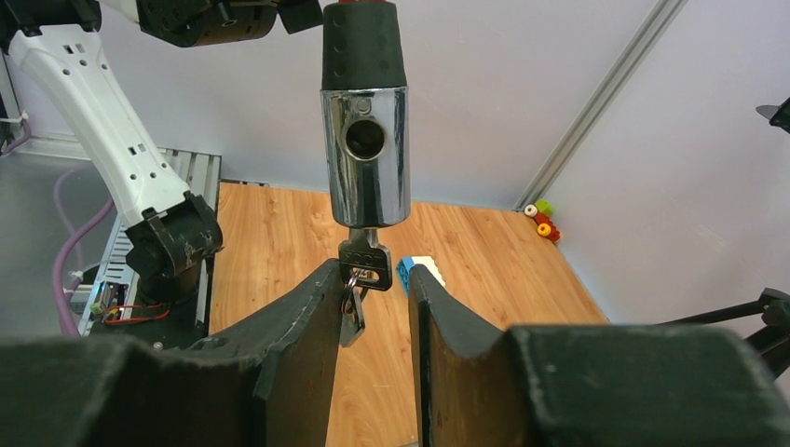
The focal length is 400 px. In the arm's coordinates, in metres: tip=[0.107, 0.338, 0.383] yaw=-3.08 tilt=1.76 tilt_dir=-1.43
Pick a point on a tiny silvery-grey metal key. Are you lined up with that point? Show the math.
Tiny silvery-grey metal key: at (363, 255)
Where the gripper would land if it went straight down: (374, 269)
Gap right in the picture ~ -0.009 m
Gap up in the picture ~ -0.010 m, after correcting for the viewing angle (in raw pixels, the point is above the landing spot)
Picture right, in the arm's axes = (cos(yaw), sin(yaw)) = (cos(-3.08), sin(-3.08)) = (-0.998, -0.062)
Picture up, in the arm's axes = (-sin(yaw), cos(yaw)) = (0.062, -0.998)
Move = gap right * picture right + gap up * picture up = -0.009 * (-0.998, -0.062) + (-0.010) * (0.062, -0.998) = (0.008, 0.011) m
New position = tip + move = (0.107, 0.338) + (0.008, 0.011) = (0.115, 0.349) m
Length of the move = sqrt(0.008**2 + 0.011**2) = 0.014 m
Lined up (within 0.02 m)? 0.014 < 0.02, so yes
